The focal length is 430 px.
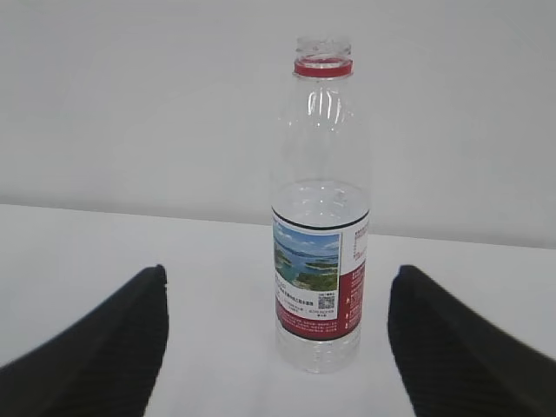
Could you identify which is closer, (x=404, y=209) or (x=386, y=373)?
(x=386, y=373)

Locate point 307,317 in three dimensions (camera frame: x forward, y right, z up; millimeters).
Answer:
(282, 19, -83)

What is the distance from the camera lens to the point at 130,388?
0.306ft

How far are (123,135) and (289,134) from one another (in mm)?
311

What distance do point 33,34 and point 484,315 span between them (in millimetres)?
516

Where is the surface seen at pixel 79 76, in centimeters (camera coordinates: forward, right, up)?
(46.7, -21.8, 12.6)

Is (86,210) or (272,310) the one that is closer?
(272,310)

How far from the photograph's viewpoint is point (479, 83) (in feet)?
1.302

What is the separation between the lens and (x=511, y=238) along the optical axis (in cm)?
46.6

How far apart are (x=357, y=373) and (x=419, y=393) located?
8.91 inches

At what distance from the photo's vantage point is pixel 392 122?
42.9 centimetres

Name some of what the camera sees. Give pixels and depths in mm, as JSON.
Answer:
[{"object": "bottle", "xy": [320, 208], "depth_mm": 247}]

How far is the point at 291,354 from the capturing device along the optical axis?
1.014ft

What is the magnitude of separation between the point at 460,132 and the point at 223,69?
24.4cm

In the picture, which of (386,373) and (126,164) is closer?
(386,373)

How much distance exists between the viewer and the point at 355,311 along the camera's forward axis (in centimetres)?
29.0

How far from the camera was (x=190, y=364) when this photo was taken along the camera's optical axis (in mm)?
321

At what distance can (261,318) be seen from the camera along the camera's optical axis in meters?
0.361
